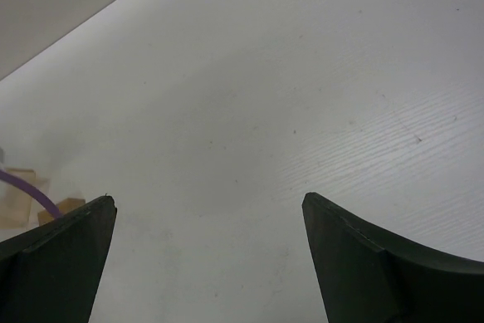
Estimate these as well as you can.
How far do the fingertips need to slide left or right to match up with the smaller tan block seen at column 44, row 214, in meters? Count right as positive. -0.248
